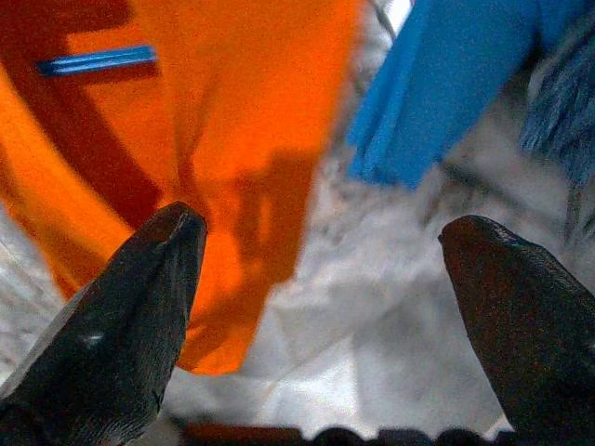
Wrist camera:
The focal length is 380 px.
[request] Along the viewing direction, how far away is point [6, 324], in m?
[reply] Point [6, 324] sits about 0.751m away.
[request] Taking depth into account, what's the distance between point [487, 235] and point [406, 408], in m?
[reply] That's roughly 0.785m.
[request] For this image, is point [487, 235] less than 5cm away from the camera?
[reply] No.
